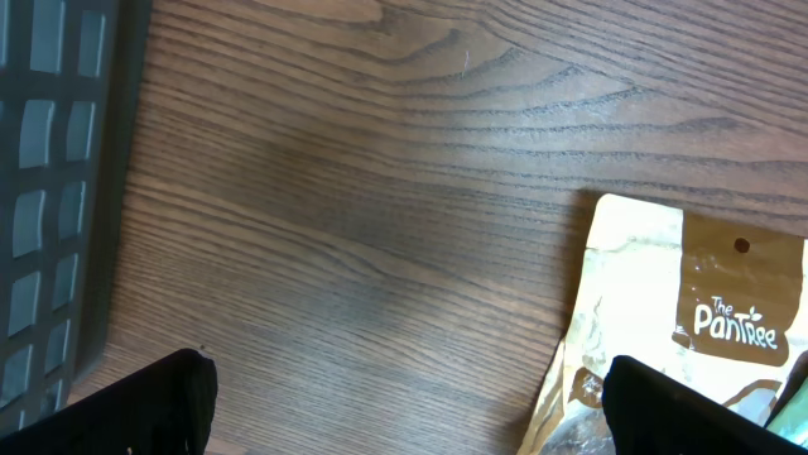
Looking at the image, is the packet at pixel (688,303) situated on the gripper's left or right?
Right
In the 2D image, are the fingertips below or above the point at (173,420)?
Above
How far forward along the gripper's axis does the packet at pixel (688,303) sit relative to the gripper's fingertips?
~8.5 centimetres
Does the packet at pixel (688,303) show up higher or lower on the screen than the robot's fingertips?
Higher
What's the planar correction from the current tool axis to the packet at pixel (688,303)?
13.3 centimetres to the right / 4.3 centimetres down
